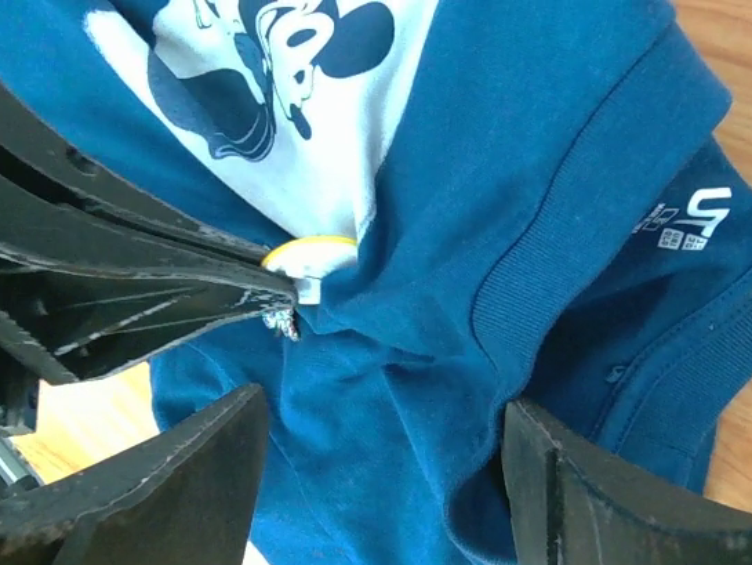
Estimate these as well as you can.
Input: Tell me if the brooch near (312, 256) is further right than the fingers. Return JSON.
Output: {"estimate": false}
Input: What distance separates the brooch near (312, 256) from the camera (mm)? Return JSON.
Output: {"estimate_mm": 199}
